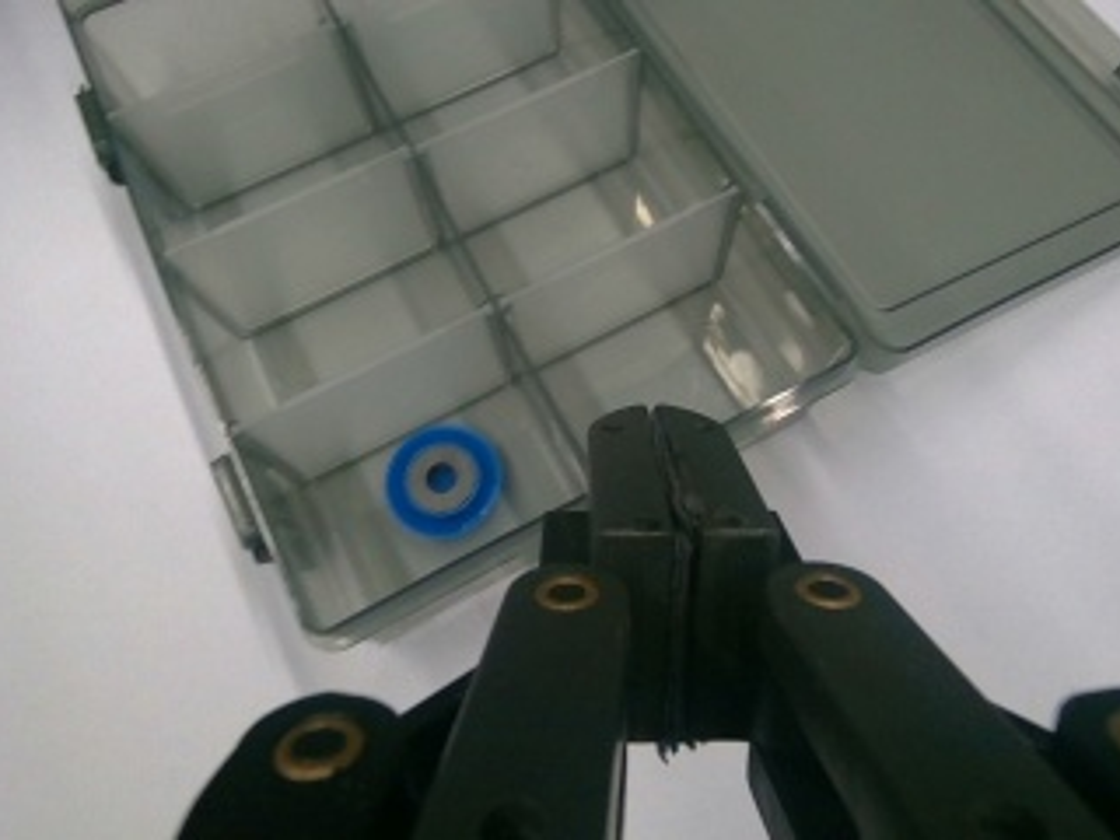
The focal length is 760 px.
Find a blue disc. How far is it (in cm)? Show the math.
Pixel: (442, 481)
Edges: (386, 483), (502, 483)
Apparent span = 502 - 386 = 116 px
Physical span ≈ 2.9 cm
Distance from the camera = focal length * physical span / apparent span = 760 * 2.9 / 116 = 19.0 cm
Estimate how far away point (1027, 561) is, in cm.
18.9
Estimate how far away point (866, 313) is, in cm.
21.1
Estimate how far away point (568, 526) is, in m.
0.088
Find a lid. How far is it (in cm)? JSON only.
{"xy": [964, 141], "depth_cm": 22.9}
